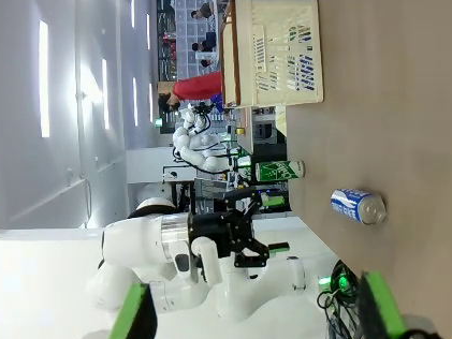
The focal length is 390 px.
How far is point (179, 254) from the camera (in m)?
0.635
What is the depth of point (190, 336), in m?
1.482
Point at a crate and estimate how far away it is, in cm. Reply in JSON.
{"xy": [273, 33], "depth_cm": 79.7}
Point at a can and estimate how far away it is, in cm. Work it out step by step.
Pixel: (361, 205)
Edges: (356, 220), (361, 191)
Size in the image = sqrt((361 - 356)**2 + (220 - 191)**2) = 29 px
Actual size ~ 4.5 cm
Distance = focal length * actual size / size in the image = 390 * 4.5 / 29 = 60.5 cm
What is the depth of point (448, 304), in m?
0.407
